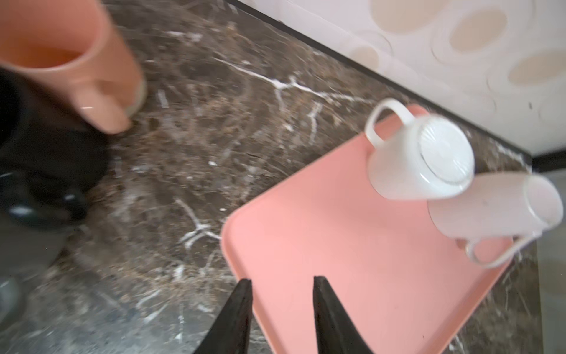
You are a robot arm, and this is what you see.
- point-to-point distance pixel x=74, y=38–the white mug at x=419, y=160: 0.376 meters
- true distance pixel x=276, y=201 to pixel x=353, y=78: 0.240 meters
- the pale pink mug at x=490, y=208 depth from viewpoint: 0.231 meters
- range pixel x=337, y=304 to pixel x=476, y=200: 0.275 meters
